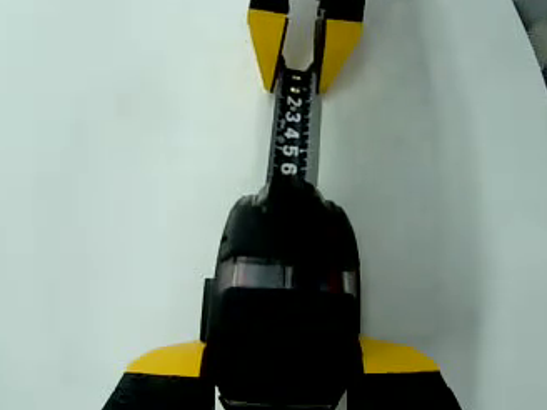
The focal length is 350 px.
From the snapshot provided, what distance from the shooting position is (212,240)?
7.29 inches

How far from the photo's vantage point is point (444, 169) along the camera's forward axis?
0.661 ft

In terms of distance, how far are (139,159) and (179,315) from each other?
9.3cm

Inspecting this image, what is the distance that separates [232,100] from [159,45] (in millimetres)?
75

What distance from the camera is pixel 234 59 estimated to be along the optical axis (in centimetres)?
22.0

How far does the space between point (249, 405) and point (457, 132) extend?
206mm

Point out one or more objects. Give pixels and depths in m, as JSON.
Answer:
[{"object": "blade", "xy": [291, 130], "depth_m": 0.195}, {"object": "tape measure case", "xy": [281, 309], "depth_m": 0.091}]

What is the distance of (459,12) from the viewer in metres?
0.246

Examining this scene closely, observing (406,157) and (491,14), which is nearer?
(406,157)

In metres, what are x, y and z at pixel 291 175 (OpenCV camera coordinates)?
(0.009, -0.016, 0.189)

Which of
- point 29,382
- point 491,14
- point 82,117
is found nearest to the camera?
point 29,382

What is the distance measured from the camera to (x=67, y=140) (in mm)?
200

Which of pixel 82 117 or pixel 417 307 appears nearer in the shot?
pixel 417 307

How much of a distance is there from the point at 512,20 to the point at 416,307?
29.0 centimetres

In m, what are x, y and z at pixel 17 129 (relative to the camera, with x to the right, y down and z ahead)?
(-0.187, -0.051, 0.202)

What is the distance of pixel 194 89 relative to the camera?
21.2 centimetres

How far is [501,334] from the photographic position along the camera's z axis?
0.569ft

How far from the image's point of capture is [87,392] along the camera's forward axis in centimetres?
15.7
